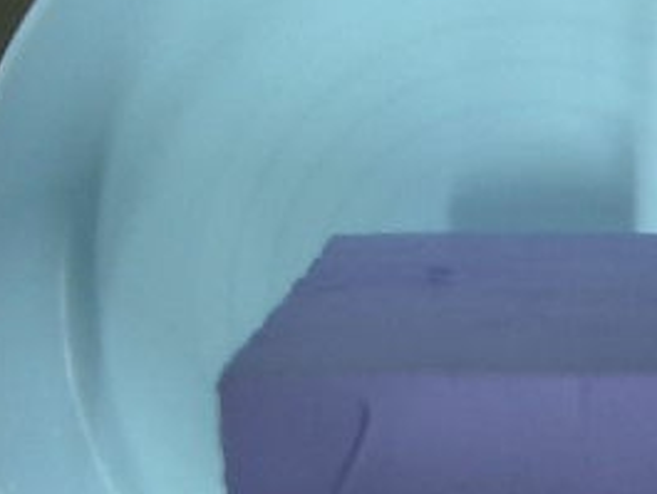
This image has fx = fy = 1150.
Question: From where this photo was taken, how far away is the pale blue plate seen at (251, 286)? Use a full sentence.
Answer: The pale blue plate seen at (251, 286) sits 203 mm from the camera.

